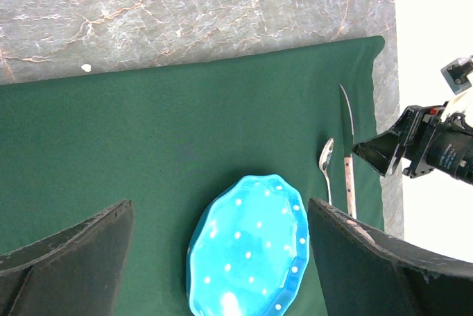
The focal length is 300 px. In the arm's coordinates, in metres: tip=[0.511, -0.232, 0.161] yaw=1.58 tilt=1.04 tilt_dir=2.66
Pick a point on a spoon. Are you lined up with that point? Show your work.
Spoon: at (327, 149)
Spot straight below the gripper: (118, 186)
Offset right in the image ≈ 0.309 m
Offset up in the image ≈ 0.037 m
Image right, in the arm's axes = (cos(yaw), sin(yaw)) = (cos(1.58), sin(1.58)) = (-0.009, 1.000)
Image up, in the arm's axes = (-sin(yaw), cos(yaw)) = (-1.000, -0.009)
Move = offset right × image right + offset up × image up = 0.309 × (-0.009, 1.000) + 0.037 × (-1.000, -0.009) = (-0.040, 0.309) m
Goal = tip + move = (0.511, -0.232) + (-0.040, 0.309) = (0.471, 0.077) m
Length of the move = √((-0.040)² + 0.309²) = 0.312 m
Lined up (within 0.02 m)? 0.312 ≥ 0.02, so no
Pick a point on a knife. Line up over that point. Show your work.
Knife: at (346, 105)
Spot straight below the gripper: (118, 186)
Offset right in the image ≈ 0.380 m
Offset up in the image ≈ 0.112 m
Image right, in the arm's axes = (cos(yaw), sin(yaw)) = (cos(1.58), sin(1.58)) = (-0.009, 1.000)
Image up, in the arm's axes = (-sin(yaw), cos(yaw)) = (-1.000, -0.009)
Move = offset right × image right + offset up × image up = 0.380 × (-0.009, 1.000) + 0.112 × (-1.000, -0.009) = (-0.115, 0.379) m
Goal = tip + move = (0.511, -0.232) + (-0.115, 0.379) = (0.396, 0.147) m
Length of the move = √((-0.115)² + 0.379²) = 0.396 m
Lined up before moving (within 0.02 m)? 0.396 ≥ 0.02, so no
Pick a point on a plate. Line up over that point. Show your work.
Plate: at (247, 249)
Spot straight below the gripper: (118, 186)
Offset right in the image ≈ 0.153 m
Offset up in the image ≈ -0.083 m
Image right, in the arm's axes = (cos(yaw), sin(yaw)) = (cos(1.58), sin(1.58)) = (-0.009, 1.000)
Image up, in the arm's axes = (-sin(yaw), cos(yaw)) = (-1.000, -0.009)
Move = offset right × image right + offset up × image up = 0.153 × (-0.009, 1.000) + (-0.083) × (-1.000, -0.009) = (0.082, 0.154) m
Goal = tip + move = (0.511, -0.232) + (0.082, 0.154) = (0.593, -0.078) m
Length of the move = √(0.082² + 0.154²) = 0.174 m
Lined up before moving (within 0.02 m)? 0.174 ≥ 0.02, so no
